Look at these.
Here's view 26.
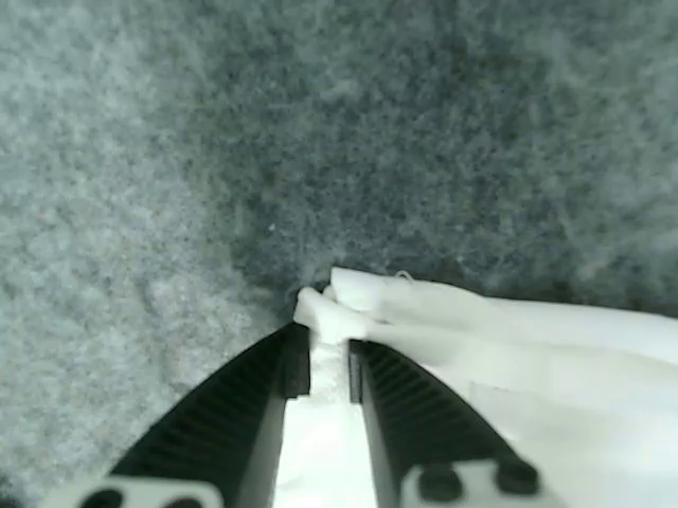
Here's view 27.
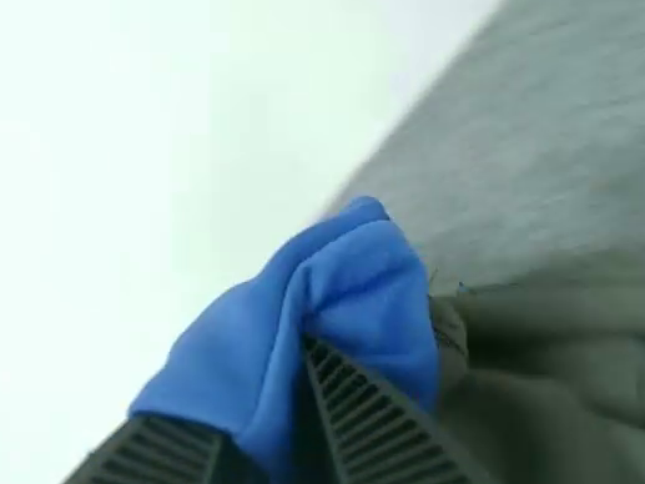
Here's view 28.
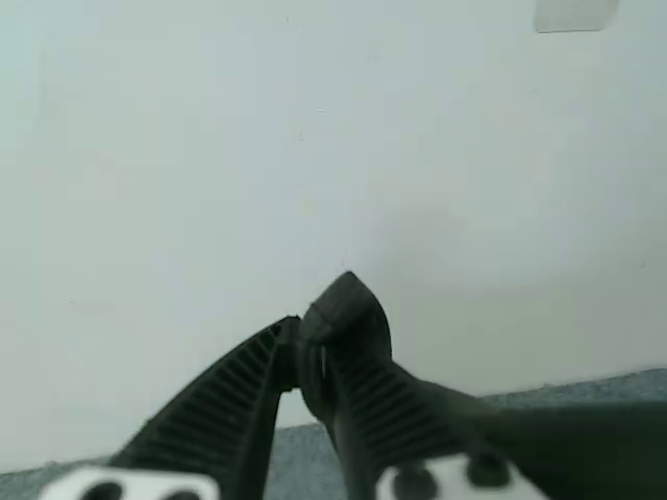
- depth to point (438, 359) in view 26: 134 millimetres
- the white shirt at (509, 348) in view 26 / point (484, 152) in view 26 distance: 55 millimetres
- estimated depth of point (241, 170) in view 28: 335 millimetres
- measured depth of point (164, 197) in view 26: 131 millimetres
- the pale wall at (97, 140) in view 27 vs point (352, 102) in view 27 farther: point (352, 102) in view 27
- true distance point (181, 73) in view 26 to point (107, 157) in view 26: 30 millimetres
